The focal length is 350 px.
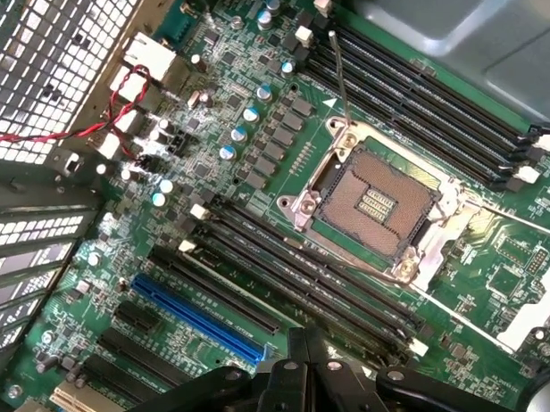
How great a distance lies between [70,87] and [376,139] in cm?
16.7

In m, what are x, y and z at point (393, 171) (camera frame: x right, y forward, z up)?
(0.071, 0.211, 0.021)

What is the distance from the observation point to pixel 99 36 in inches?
6.62

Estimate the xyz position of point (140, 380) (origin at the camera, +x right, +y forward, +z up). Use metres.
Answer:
(-0.086, 0.222, -0.111)

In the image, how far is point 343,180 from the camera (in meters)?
0.212

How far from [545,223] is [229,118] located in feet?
0.668

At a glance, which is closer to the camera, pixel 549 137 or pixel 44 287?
pixel 549 137

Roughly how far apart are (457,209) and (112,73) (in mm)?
212

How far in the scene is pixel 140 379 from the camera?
22.2cm

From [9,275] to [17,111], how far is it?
0.083 meters

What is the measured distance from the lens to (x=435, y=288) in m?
0.214

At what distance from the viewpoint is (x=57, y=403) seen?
8.21 inches

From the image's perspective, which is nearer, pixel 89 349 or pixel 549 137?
pixel 549 137

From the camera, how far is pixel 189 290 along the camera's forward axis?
0.220m

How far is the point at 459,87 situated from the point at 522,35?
2.07 inches

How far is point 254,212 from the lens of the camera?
217mm

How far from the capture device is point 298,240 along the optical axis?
216mm

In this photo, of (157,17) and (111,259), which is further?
(111,259)

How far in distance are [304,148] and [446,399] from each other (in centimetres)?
15.4

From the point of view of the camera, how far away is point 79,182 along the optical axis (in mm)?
210

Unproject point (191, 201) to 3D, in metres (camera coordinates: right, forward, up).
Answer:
(-0.051, 0.214, 0.002)
